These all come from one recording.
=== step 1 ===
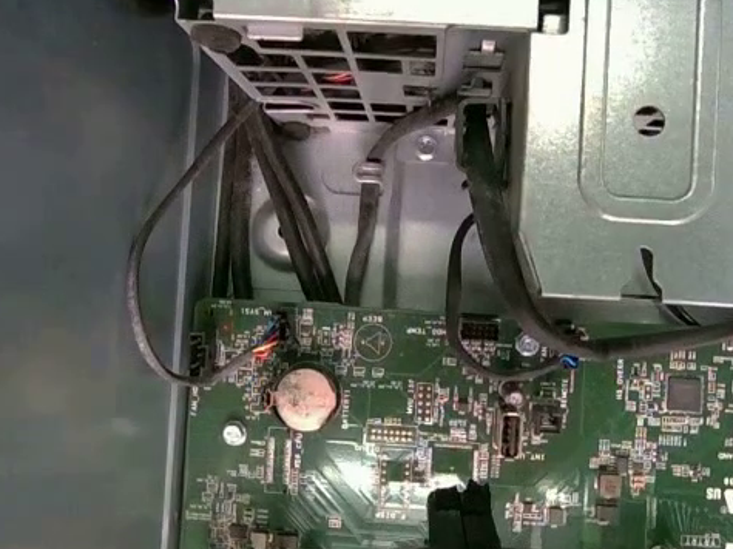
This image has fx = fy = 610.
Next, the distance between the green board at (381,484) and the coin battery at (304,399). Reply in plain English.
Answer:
Going straight from the green board at (381,484) to the coin battery at (304,399) covers 3.9 cm.
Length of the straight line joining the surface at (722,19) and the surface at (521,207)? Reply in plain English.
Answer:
The vector from the surface at (722,19) to the surface at (521,207) has a length of 5.5 cm.
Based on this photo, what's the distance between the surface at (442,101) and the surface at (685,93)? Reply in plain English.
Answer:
A straight line from the surface at (442,101) to the surface at (685,93) would be 6.9 cm long.
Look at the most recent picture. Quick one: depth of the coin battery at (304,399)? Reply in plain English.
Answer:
The coin battery at (304,399) sits 19.8 cm from the camera.
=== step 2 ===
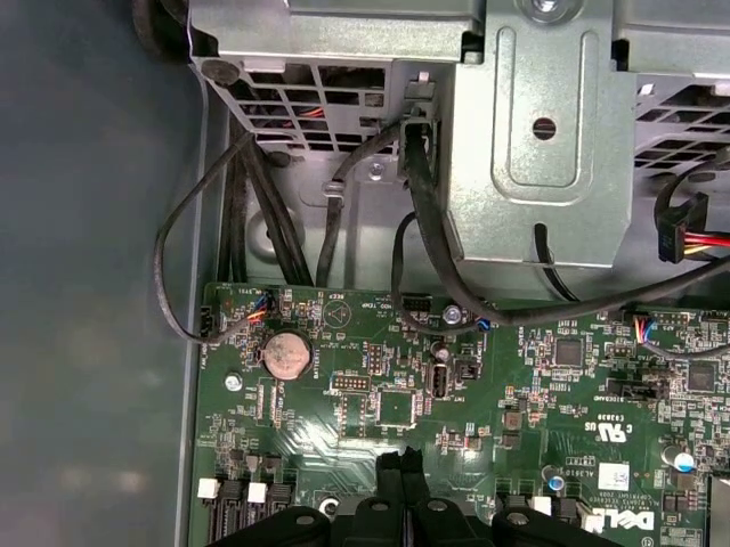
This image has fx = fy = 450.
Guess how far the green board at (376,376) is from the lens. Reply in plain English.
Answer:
The range from the camera to the green board at (376,376) is 19.9 cm.
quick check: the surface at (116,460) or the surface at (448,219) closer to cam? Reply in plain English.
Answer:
Weighing the surface at (116,460) against the surface at (448,219) for camera distance, the nearer is the surface at (448,219).
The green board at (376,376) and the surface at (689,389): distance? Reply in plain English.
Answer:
Measured in 3D, the distance from the green board at (376,376) to the surface at (689,389) is 13.6 cm.
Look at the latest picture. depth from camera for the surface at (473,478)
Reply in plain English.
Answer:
The camera's distance to the surface at (473,478) comes out to 19.7 cm.
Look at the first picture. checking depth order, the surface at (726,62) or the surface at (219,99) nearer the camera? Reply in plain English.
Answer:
Between the surface at (726,62) and the surface at (219,99), the one that comes first in depth is the surface at (726,62).
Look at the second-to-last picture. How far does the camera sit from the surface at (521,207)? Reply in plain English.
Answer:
By my estimate, the surface at (521,207) is 11.8 cm from the camera.
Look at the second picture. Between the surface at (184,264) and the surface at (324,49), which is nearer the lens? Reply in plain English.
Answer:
For the surface at (324,49) versus the surface at (184,264), closer to the camera is the surface at (324,49).
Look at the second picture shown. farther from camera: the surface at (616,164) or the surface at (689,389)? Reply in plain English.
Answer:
As for the surface at (616,164) and the surface at (689,389), the farther away is the surface at (689,389).
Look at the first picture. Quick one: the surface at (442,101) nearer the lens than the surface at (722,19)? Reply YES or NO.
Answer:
NO
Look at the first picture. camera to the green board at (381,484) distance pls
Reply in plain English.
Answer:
In camera coordinates, the green board at (381,484) has a depth of 20.2 cm.
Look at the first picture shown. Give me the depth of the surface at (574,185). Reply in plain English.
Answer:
Seen from the camera, the surface at (574,185) lies at a depth of 11.6 cm.
